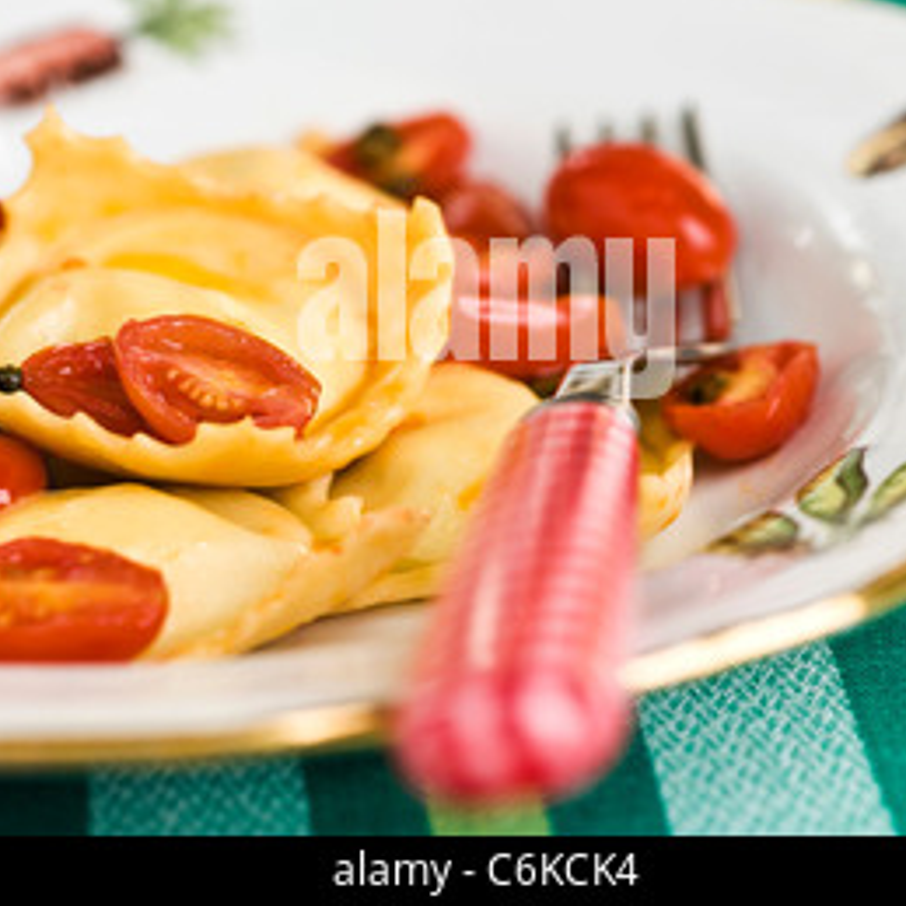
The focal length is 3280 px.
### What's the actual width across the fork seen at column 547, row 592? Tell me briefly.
roughly 2.3 centimeters

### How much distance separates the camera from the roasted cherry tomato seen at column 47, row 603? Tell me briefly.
45.7 centimeters, roughly.

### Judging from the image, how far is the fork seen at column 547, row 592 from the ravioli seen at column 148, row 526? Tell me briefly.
Close to 9.2 centimeters.

